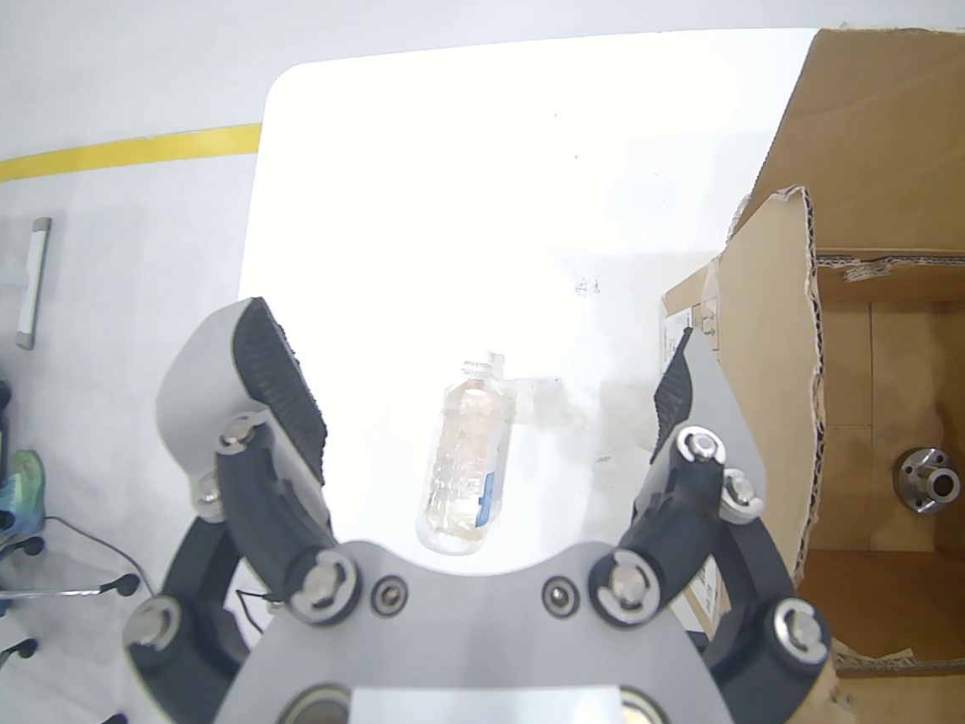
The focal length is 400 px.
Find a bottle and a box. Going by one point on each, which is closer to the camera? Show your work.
Bottle: pixel (462, 474), depth ≈ 40.7 cm
Box: pixel (861, 310), depth ≈ 34.9 cm
Comparison: 34.9 < 40.7
Answer: box
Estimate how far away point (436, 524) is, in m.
0.407
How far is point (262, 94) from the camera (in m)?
1.245
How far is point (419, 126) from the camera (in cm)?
45.8
